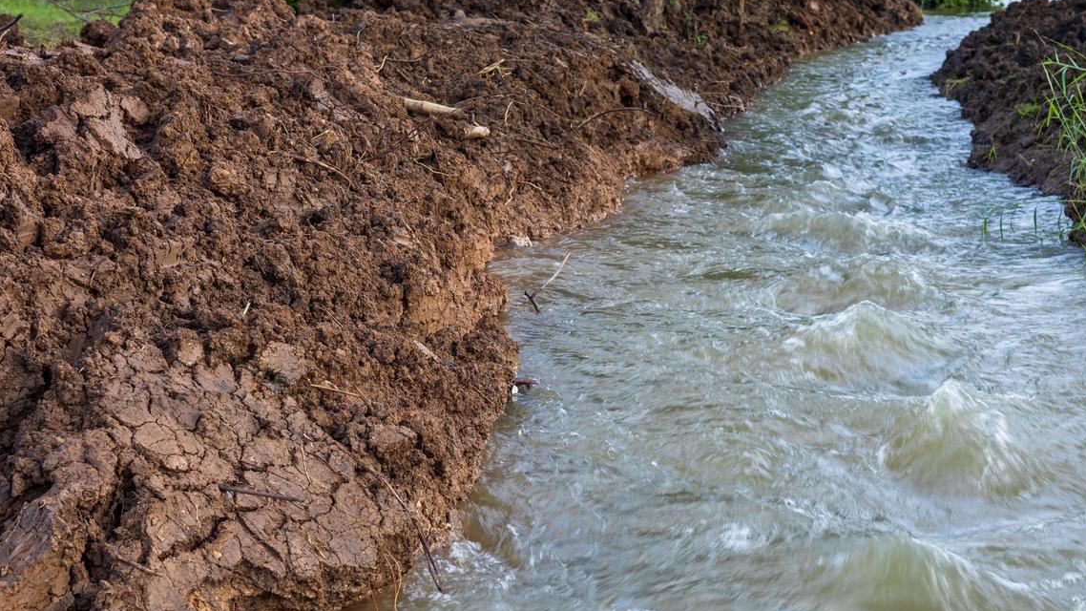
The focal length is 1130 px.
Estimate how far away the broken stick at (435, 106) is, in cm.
699.6
